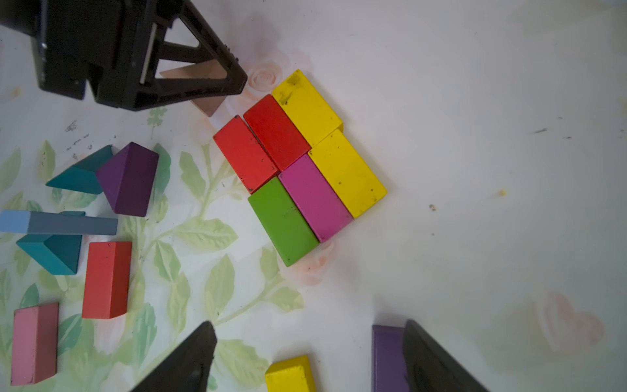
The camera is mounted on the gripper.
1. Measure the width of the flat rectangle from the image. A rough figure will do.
1 inch
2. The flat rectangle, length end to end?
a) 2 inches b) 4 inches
a
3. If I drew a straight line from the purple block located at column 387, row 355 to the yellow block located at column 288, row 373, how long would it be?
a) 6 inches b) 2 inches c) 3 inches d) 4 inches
c
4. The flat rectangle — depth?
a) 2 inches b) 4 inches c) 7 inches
c
